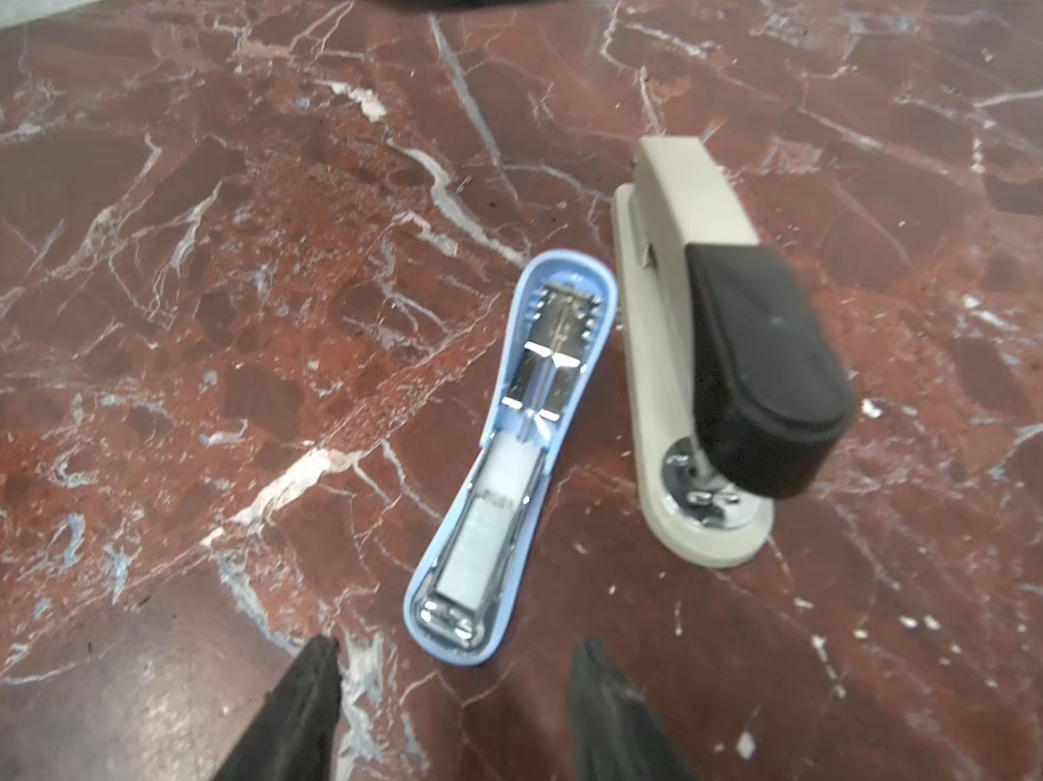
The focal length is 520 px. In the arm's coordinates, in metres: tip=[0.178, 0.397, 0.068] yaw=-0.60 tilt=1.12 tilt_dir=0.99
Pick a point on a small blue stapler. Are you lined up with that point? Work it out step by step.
Small blue stapler: at (515, 457)
Where the gripper would land if lowered straight down: (451, 700)
Offset right in the picture ≈ 0.021 m
Offset up in the picture ≈ 0.057 m
Picture right, in the arm's axes = (cos(yaw), sin(yaw)) = (cos(-0.60), sin(-0.60)) = (0.825, -0.565)
Picture up, in the arm's axes = (-sin(yaw), cos(yaw)) = (0.565, 0.825)
Move = offset right × picture right + offset up × picture up = 0.021 × (0.825, -0.565) + 0.057 × (0.565, 0.825) = (0.050, 0.035) m
Target = tip + move = (0.178, 0.397) + (0.050, 0.035) = (0.228, 0.432) m
Length of the move = √(0.050² + 0.035²) = 0.061 m
Lined up (within 0.02 m)? 0.061 ≥ 0.02, so no
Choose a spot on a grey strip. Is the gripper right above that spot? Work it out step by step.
Grey strip: at (478, 545)
Where the gripper would land if lowered straight down: (451, 700)
Offset right in the picture ≈ 0.008 m
Offset up in the picture ≈ 0.032 m
Picture right, in the arm's axes = (cos(yaw), sin(yaw)) = (cos(-0.60), sin(-0.60)) = (0.825, -0.565)
Picture up, in the arm's axes = (-sin(yaw), cos(yaw)) = (0.565, 0.825)
Move = offset right × picture right + offset up × picture up = 0.008 × (0.825, -0.565) + 0.032 × (0.565, 0.825) = (0.025, 0.022) m
Target = tip + move = (0.178, 0.397) + (0.025, 0.022) = (0.203, 0.419) m
Length of the move = √(0.025² + 0.022²) = 0.033 m
Lined up (within 0.02 m)? 0.033 ≥ 0.02, so no
